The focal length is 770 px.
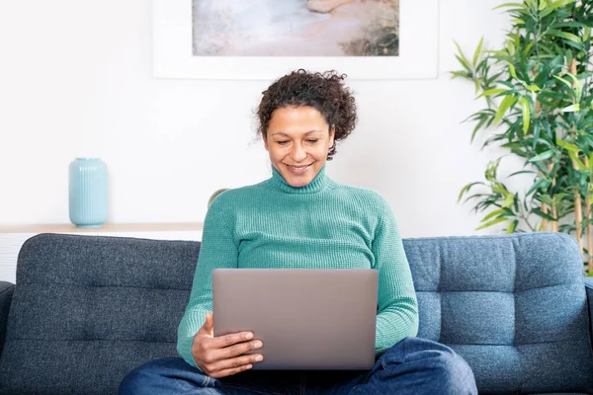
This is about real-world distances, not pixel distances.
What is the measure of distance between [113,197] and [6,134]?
0.52 meters

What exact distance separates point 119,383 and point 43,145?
4.95 feet

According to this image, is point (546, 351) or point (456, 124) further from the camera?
point (456, 124)

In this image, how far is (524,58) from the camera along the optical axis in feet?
9.99

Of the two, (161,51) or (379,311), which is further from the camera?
(161,51)

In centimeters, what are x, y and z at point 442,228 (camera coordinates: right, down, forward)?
(67, 14, 351)

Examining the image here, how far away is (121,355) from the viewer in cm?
214

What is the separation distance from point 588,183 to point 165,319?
1.86 metres

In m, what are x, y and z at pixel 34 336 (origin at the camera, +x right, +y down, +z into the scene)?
(-0.73, 0.39, 2.14)

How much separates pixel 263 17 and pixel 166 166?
78cm

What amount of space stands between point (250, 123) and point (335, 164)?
0.42 metres

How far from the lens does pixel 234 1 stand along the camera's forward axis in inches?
130

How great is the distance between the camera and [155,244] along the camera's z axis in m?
2.28

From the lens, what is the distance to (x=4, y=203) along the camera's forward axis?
10.8 ft

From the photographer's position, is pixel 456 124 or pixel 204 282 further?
pixel 456 124

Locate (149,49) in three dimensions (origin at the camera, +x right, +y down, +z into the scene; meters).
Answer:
(-0.63, -0.64, 3.31)

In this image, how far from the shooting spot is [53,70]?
327 cm

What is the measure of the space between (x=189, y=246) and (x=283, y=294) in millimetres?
731

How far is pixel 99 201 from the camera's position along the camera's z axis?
3129mm

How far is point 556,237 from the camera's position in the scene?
7.63ft

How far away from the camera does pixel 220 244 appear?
2.02 m
